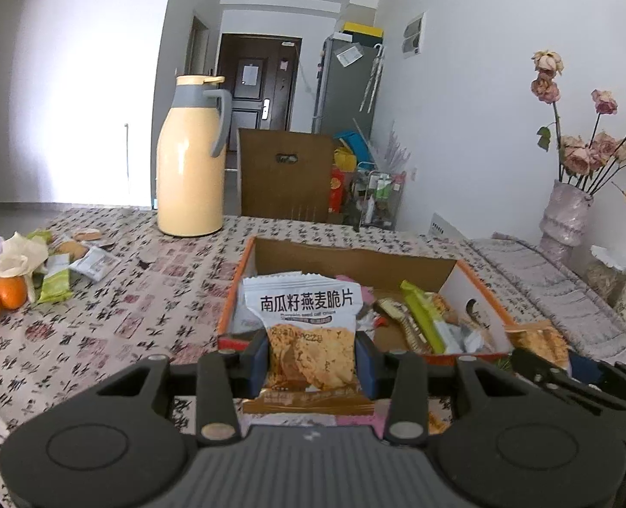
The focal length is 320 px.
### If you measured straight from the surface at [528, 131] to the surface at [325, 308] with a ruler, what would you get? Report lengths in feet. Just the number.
3.9

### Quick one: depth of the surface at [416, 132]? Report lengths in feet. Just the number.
6.4

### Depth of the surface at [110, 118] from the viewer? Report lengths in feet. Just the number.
7.3

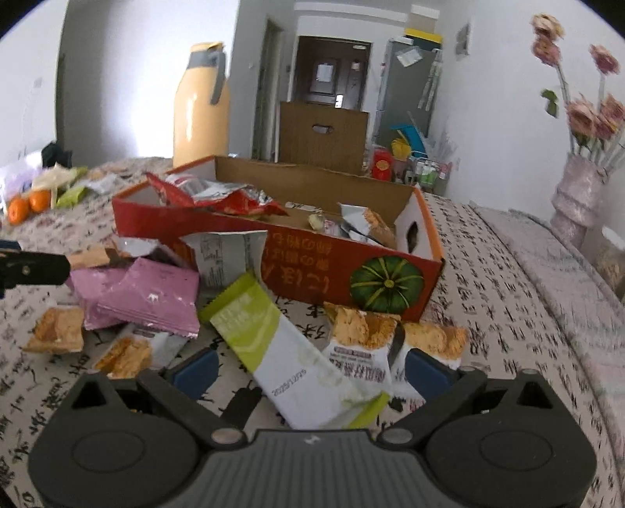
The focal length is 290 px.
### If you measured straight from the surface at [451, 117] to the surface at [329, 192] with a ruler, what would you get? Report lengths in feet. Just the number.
7.0

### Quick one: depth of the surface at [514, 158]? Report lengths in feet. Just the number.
3.1

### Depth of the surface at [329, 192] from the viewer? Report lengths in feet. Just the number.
1.4

